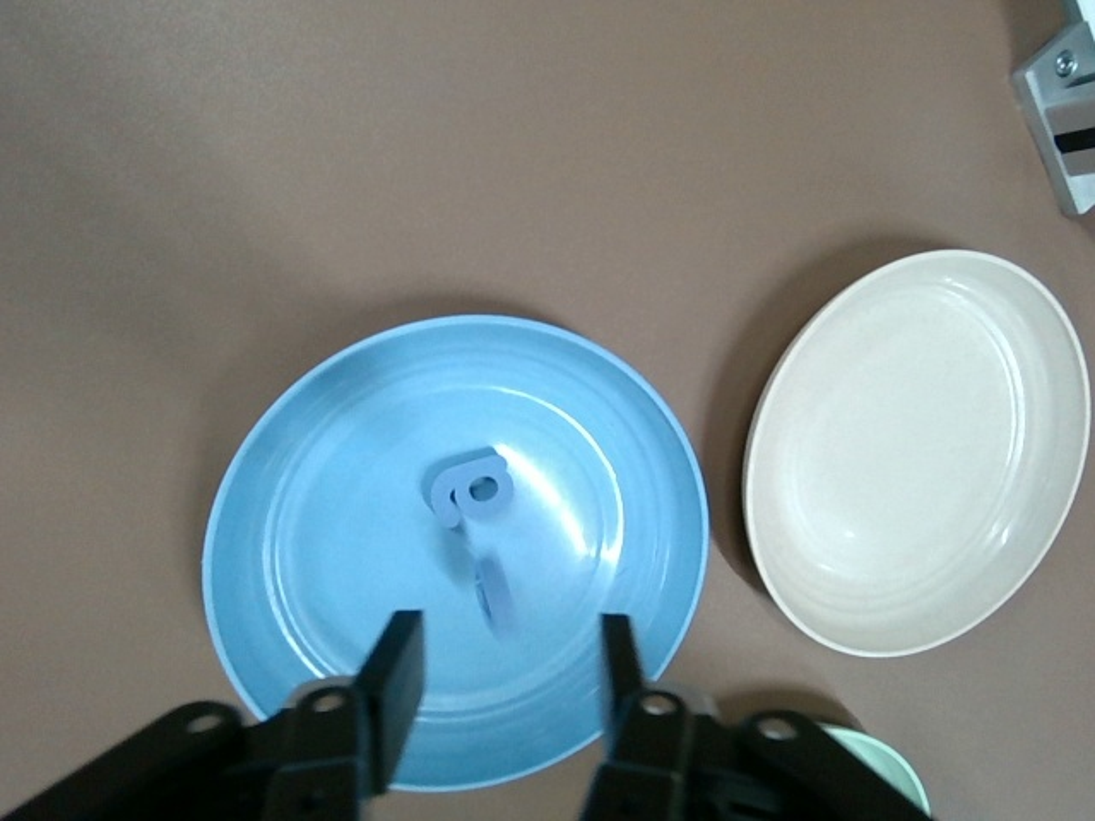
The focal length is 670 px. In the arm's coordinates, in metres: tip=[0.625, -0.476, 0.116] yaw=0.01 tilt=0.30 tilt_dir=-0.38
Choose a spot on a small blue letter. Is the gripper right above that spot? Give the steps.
Small blue letter: at (467, 490)
Going straight down, the gripper lands at: (451, 521)
Error right in the picture: about 0.006 m
Error up in the picture: about 0.014 m
Picture right, in the arm's axes = (cos(yaw), sin(yaw)) = (cos(0.01), sin(0.01)) = (1.000, 0.010)
Picture up, in the arm's axes = (-sin(yaw), cos(yaw)) = (-0.010, 1.000)
Move = error right * picture right + error up * picture up = 0.006 * (1.000, 0.010) + 0.014 * (-0.010, 1.000) = (0.006, 0.014) m
New position = tip + move = (0.625, -0.476) + (0.006, 0.014) = (0.631, -0.462) m
Length of the move = sqrt(0.006^2 + 0.014^2) = 0.015 m
Lined up (within 0.02 m)? 0.015 < 0.02, so yes
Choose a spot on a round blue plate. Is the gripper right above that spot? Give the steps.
Round blue plate: at (327, 443)
Going straight down, the gripper lands at: (451, 521)
Error right in the picture: about -0.045 m
Error up in the picture: about 0.036 m
Picture right, in the arm's axes = (cos(yaw), sin(yaw)) = (cos(0.01), sin(0.01)) = (1.000, 0.010)
Picture up, in the arm's axes = (-sin(yaw), cos(yaw)) = (-0.010, 1.000)
Move = error right * picture right + error up * picture up = -0.045 * (1.000, 0.010) + 0.036 * (-0.010, 1.000) = (-0.045, 0.036) m
New position = tip + move = (0.625, -0.476) + (-0.045, 0.036) = (0.580, -0.440) m
Length of the move = sqrt((-0.045)^2 + 0.036^2) = 0.058 m
Lined up (within 0.02 m)? 0.058 >= 0.02, so no
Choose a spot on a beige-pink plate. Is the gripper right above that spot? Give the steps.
Beige-pink plate: at (924, 447)
Going straight down, the gripper lands at: (451, 521)
Error right in the picture: about 0.239 m
Error up in the picture: about 0.009 m
Picture right, in the arm's axes = (cos(yaw), sin(yaw)) = (cos(0.01), sin(0.01)) = (1.000, 0.010)
Picture up, in the arm's axes = (-sin(yaw), cos(yaw)) = (-0.010, 1.000)
Move = error right * picture right + error up * picture up = 0.239 * (1.000, 0.010) + 0.009 * (-0.010, 1.000) = (0.239, 0.011) m
New position = tip + move = (0.625, -0.476) + (0.239, 0.011) = (0.864, -0.465) m
Length of the move = sqrt(0.239^2 + 0.011^2) = 0.239 m
Lined up (within 0.02 m)? 0.239 >= 0.02, so no
